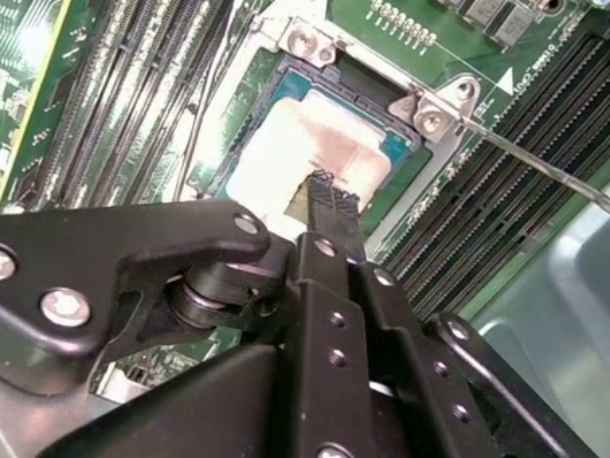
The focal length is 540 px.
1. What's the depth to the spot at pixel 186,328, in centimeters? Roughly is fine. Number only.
11
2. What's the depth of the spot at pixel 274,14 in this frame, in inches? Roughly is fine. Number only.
6
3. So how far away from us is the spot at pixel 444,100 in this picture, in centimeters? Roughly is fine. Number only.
17
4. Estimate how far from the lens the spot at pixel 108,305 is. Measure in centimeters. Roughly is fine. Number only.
7
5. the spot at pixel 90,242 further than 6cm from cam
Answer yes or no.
Yes
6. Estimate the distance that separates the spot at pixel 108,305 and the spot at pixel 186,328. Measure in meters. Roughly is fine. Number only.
0.04
